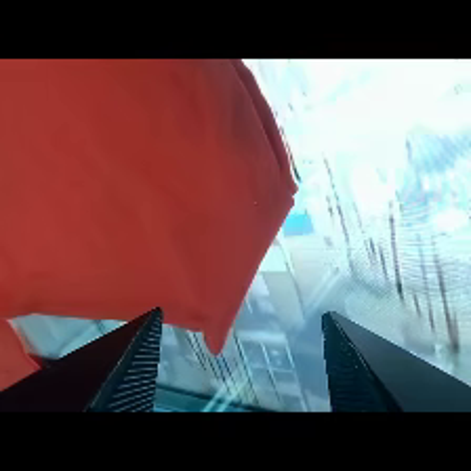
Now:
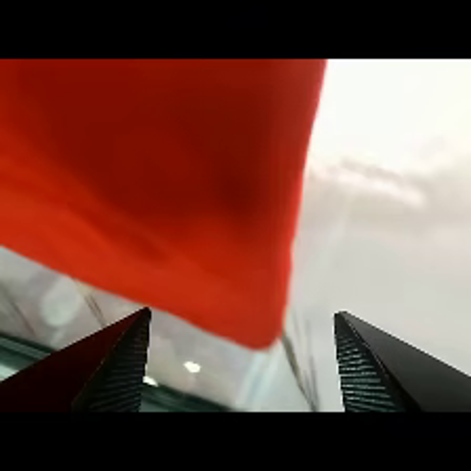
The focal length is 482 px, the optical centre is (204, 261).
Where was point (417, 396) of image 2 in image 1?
on the gripper
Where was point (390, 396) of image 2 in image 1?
on the gripper
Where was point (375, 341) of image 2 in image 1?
on the gripper
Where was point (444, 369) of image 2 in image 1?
on the gripper
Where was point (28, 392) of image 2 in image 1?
on the gripper
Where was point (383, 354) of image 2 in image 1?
on the gripper
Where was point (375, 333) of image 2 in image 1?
on the gripper
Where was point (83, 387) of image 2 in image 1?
on the gripper
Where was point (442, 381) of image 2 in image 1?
on the gripper
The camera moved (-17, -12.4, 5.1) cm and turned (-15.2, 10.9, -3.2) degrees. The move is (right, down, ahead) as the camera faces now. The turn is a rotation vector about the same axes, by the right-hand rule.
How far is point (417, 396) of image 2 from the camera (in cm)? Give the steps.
In image 1: it moves with the camera, so can't triangulate
Depth by eye ~ 12.0 cm
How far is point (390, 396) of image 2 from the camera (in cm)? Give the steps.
In image 1: it moves with the camera, so can't triangulate
Depth by eye ~ 13.6 cm
